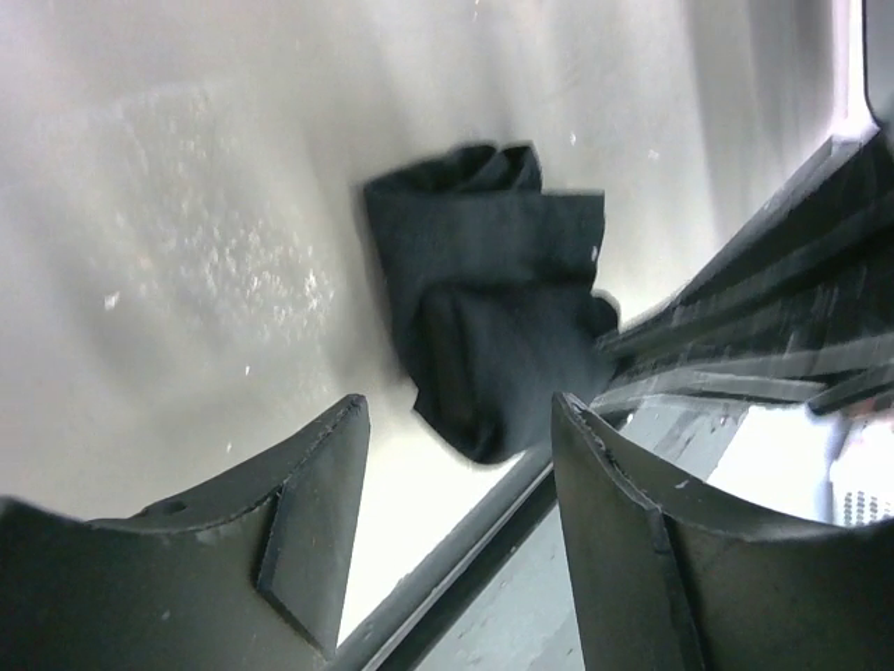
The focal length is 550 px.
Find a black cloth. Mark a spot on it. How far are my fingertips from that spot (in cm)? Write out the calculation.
Where the fingertips would meet: pixel (457, 406), depth ≈ 14.9 cm
Black cloth: pixel (489, 257), depth ≈ 19.3 cm
Forward = object depth - fingertip depth = 19.3 - 14.9 = 4.4 cm
Right of the fingertips ≈ 1.2 cm
Down from the fingertips ≈ -4.7 cm
Straight-line distance = sqrt(forward^2 + right^2 + down^2) = sqrt(4.4^2 + 1.2^2 + (-4.7)^2) = 6.5 cm
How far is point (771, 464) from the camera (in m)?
0.52
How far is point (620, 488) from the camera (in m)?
0.08
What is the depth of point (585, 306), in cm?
20.8
